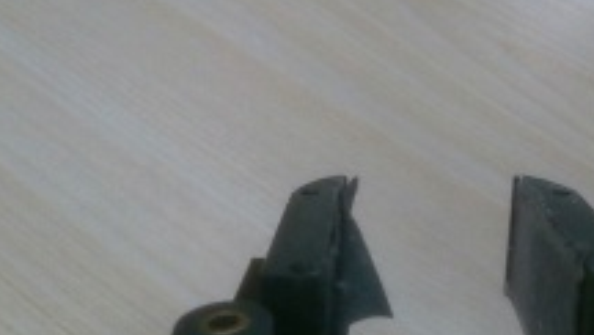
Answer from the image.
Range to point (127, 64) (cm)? 21.7
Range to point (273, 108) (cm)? 20.9
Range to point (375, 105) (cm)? 21.0
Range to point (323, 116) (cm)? 20.7
